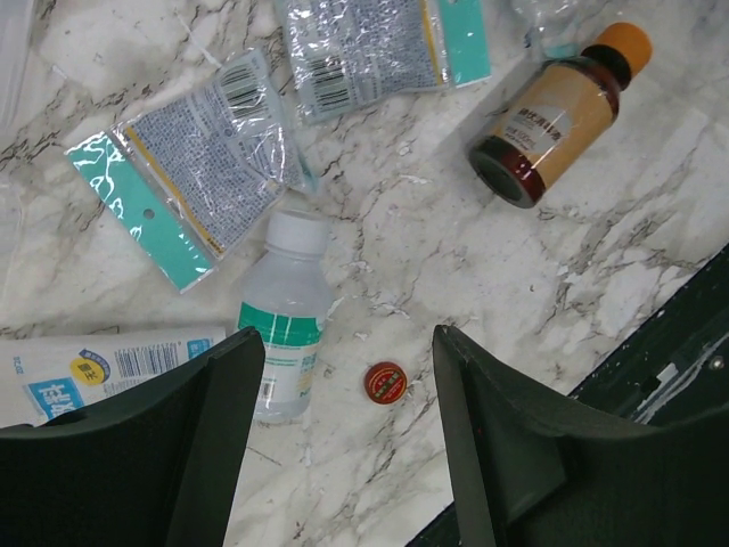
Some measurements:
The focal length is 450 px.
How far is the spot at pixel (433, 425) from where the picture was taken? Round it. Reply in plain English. That's 30 cm.
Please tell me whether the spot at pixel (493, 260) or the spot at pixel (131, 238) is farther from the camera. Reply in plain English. My answer is the spot at pixel (493, 260).
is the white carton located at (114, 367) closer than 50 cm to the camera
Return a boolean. true
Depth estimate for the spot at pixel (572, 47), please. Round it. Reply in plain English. 24 cm or so.
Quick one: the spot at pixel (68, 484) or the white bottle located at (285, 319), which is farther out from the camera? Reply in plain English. The white bottle located at (285, 319) lies farther out.
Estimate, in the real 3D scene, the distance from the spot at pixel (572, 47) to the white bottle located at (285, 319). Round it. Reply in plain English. Approximately 21 cm.
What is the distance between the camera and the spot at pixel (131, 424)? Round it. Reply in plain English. Around 7 cm.
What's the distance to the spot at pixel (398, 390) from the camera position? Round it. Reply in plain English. Close to 28 cm.
